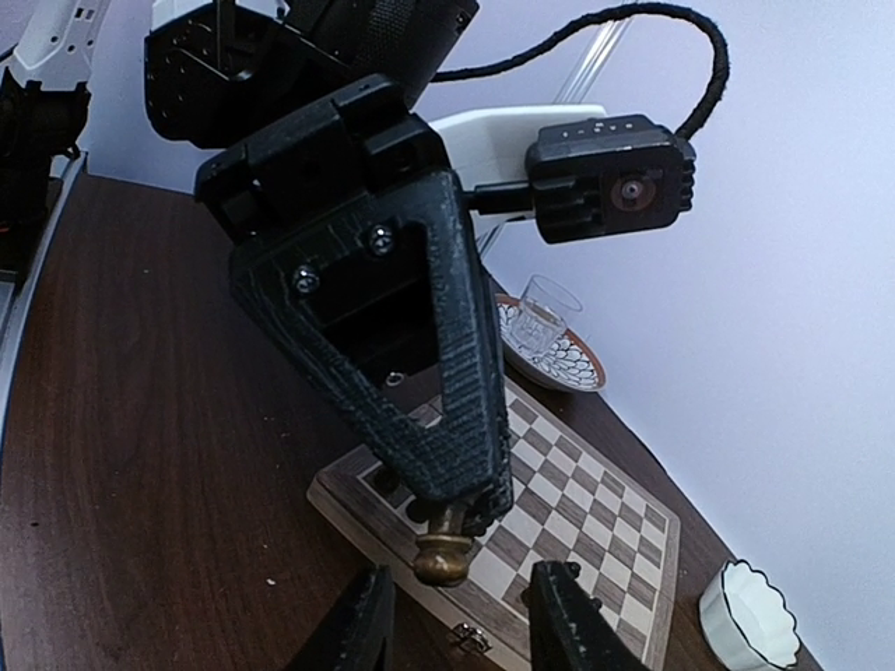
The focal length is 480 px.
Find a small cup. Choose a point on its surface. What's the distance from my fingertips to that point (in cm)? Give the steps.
Where the fingertips would meet: at (462, 585), depth: about 9.2 cm
Small cup: at (548, 308), depth: about 61.7 cm
Ahead = object depth - fingertip depth = 61.7 - 9.2 = 52.5 cm
Right of the fingertips: about 12.3 cm
Down from the fingertips: about -8.5 cm
Distance = sqrt(ahead^2 + right^2 + down^2) = sqrt(52.5^2 + 12.3^2 + (-8.5)^2) = 54.6 cm
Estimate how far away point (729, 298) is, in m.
0.593
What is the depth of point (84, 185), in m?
0.422
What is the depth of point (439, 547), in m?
0.087
